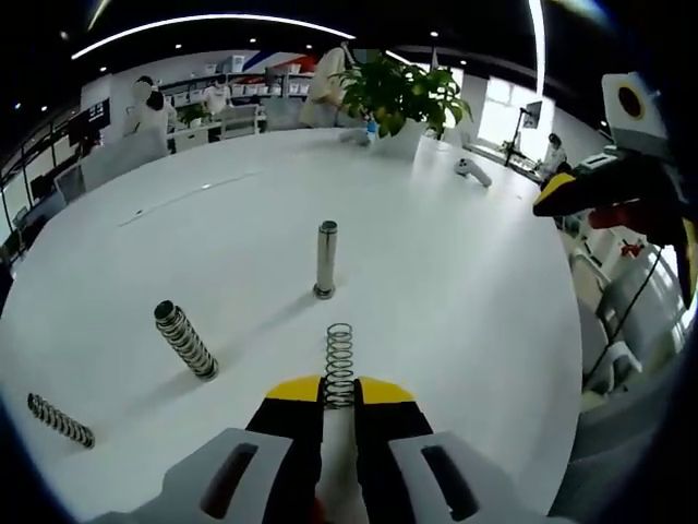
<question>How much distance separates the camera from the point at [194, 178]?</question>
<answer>15.0 inches</answer>
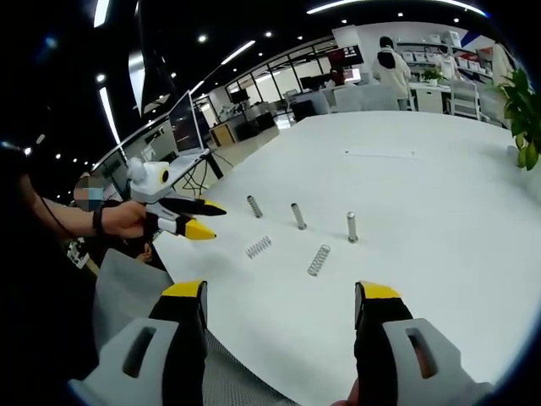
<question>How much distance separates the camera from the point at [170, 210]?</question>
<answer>11.7 inches</answer>
